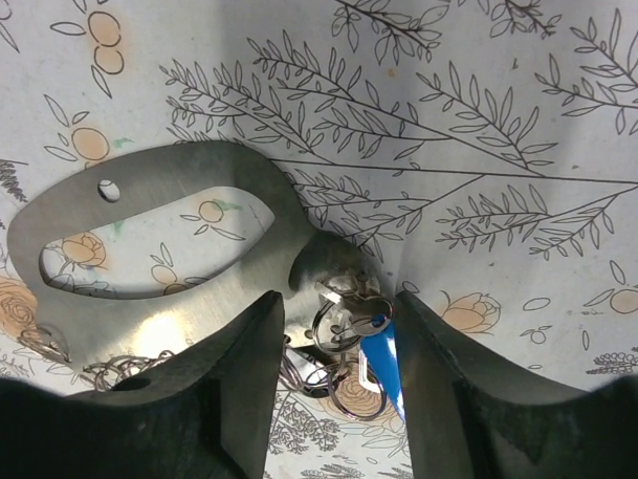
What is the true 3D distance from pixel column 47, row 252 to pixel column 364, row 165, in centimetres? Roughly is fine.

That's roughly 13 centimetres.

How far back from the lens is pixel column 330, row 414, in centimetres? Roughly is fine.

The camera is 19 centimetres from pixel column 330, row 414.

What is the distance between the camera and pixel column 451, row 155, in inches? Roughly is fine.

Pixel column 451, row 155 sits about 5 inches away.

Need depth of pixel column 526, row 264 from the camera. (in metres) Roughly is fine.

0.13 metres, roughly.

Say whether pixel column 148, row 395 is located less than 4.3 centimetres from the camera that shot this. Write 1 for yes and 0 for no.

0

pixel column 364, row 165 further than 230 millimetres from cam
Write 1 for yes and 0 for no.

0

